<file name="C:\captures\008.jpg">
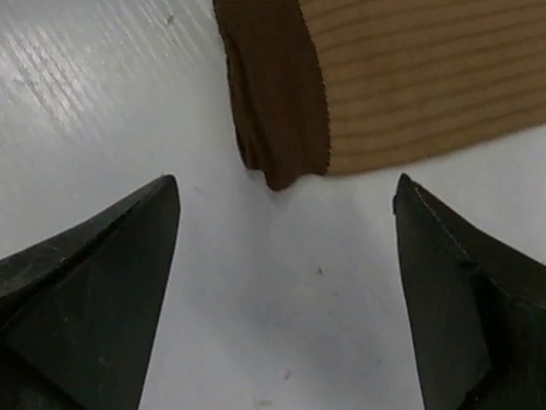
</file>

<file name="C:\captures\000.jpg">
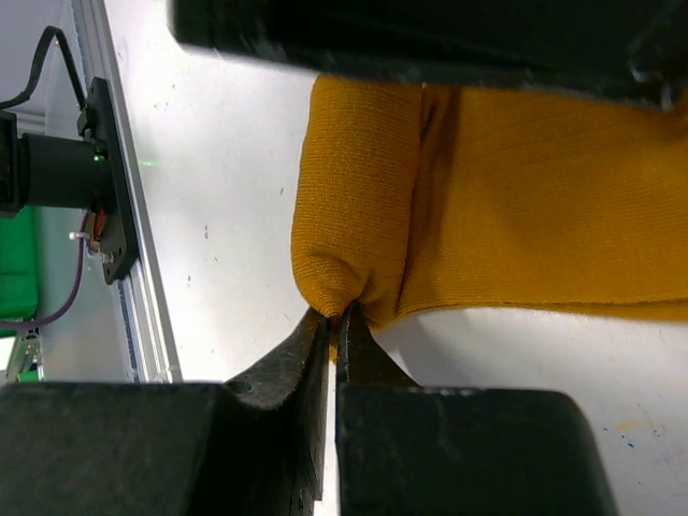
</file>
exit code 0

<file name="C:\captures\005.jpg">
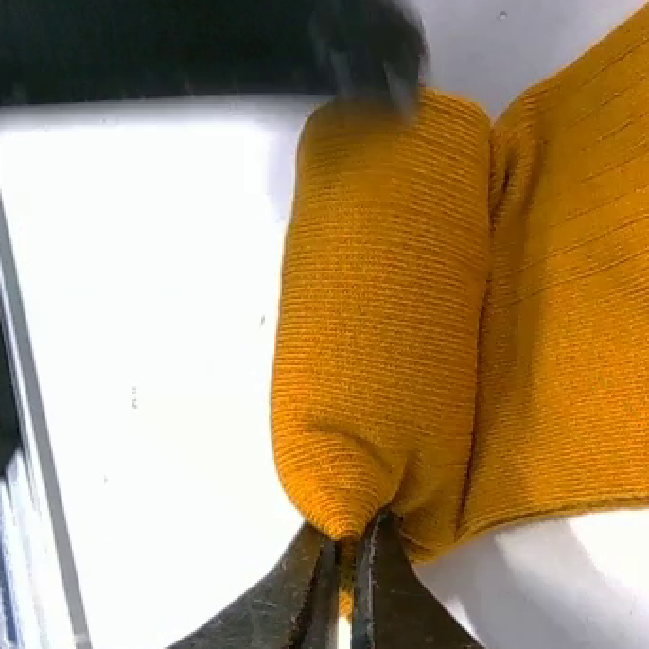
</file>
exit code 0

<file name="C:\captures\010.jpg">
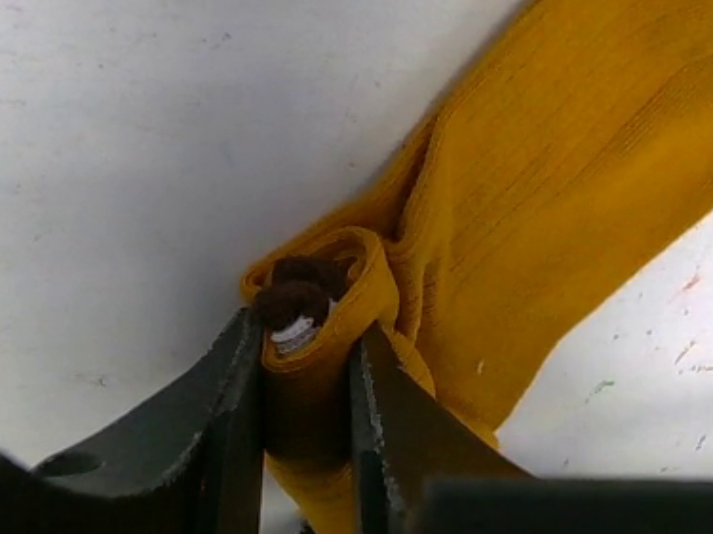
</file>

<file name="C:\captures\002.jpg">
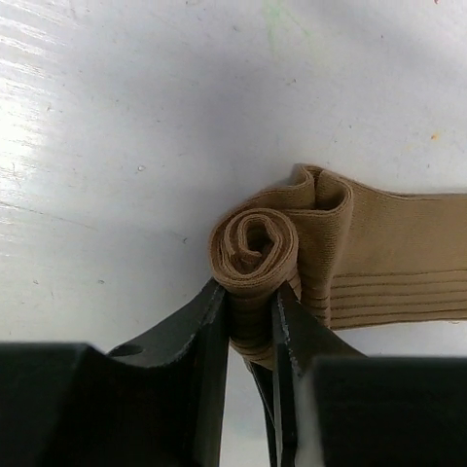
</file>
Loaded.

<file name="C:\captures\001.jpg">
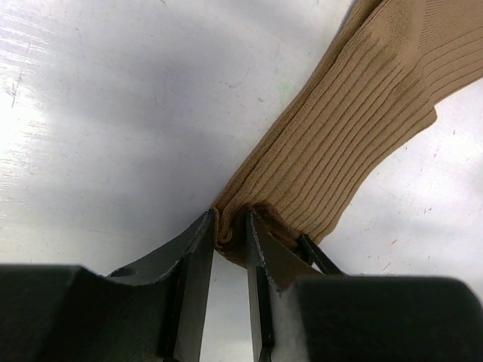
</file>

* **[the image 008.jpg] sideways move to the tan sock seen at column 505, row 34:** right 80 millimetres
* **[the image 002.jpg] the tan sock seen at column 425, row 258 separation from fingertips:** 103 millimetres
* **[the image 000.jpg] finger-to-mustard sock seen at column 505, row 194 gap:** 67 millimetres
